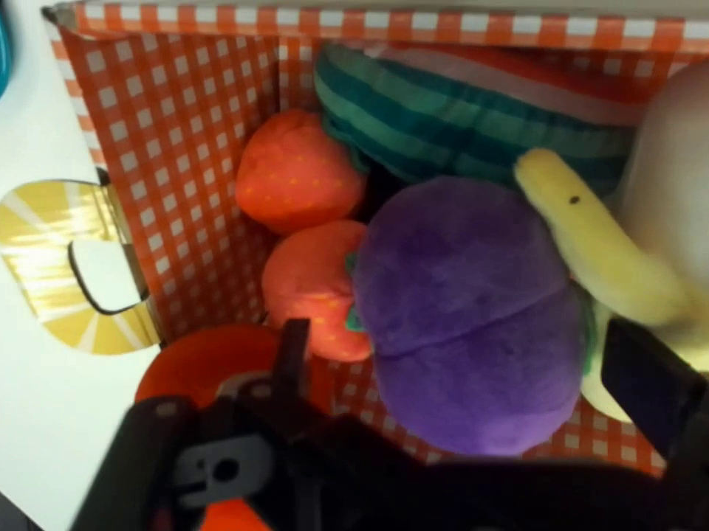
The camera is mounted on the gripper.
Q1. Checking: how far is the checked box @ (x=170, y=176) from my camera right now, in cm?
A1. The camera is 19.5 centimeters from the checked box @ (x=170, y=176).

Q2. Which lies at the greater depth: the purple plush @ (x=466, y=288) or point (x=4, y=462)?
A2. Point (x=4, y=462) is the more distant one.

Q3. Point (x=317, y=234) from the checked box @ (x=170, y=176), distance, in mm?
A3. They're about 57 millimeters apart.

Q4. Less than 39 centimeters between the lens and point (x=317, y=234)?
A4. yes

